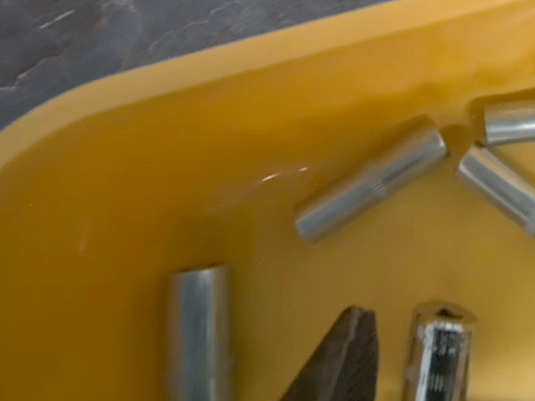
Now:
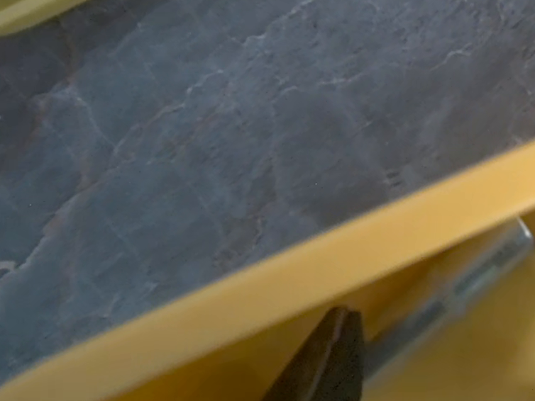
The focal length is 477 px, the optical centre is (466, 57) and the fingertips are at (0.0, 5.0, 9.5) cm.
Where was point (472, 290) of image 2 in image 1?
[395, 181]
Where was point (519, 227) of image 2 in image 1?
[436, 136]
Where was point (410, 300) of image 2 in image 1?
[347, 183]
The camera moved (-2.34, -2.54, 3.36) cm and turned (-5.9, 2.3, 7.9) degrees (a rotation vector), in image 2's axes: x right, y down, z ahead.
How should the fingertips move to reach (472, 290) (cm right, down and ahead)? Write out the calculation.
In image 1: (395, 181)
Lens distortion: small
With the camera's turn undone = (395, 181) rotated by (5.9, -2.3, -7.9) degrees = (391, 140)
Disparity in y = 140 − 290 = -150 px
Pixels from centre = 140 − 57 = 83 px
Depth = (focal length × move down − pixels from centre × move ahead) / disparity = (477 × (-2.54) − 83 × 3.36) / (-150) = (-1211.58 − 278.88) / (-150) = -1490.46 / (-150) = 9.9 cm
Right of the camera ≈ 0.1 cm
Down from the camera ≈ 4.6 cm
Offset = (right, down, depth) − fingertips = (0.1, 4.6, 9.9) − (0.0, 5.0, 9.5) = (0.1, -0.4, 0.4) cm
If I closed now, would that point be between the fingertips? maybe
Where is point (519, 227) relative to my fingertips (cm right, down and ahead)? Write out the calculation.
In image 1: (436, 136)
Lens distortion: small
With the camera's turn undone = (436, 136) rotated by (5.9, -2.3, -7.9) degrees = (425, 91)
Disparity in y = 91 − 227 = -136 px
Pixels from centre = 91 − 57 = 34 px
Depth = (focal length × move down − pixels from centre × move ahead) / disparity = (477 × (-2.54) − 34 × 3.36) / (-136) = (-1211.58 − 114.24) / (-136) = -1325.82 / (-136) = 9.7 cm
Right of the camera ≈ 1.1 cm
Down from the camera ≈ 3.3 cm
Offset = (right, down, depth) − fingertips = (1.1, 3.3, 9.7) − (0.0, 5.0, 9.5) = (1.1, -1.7, 0.2) cm
If I closed now, would that point be between the fingertips? maybe
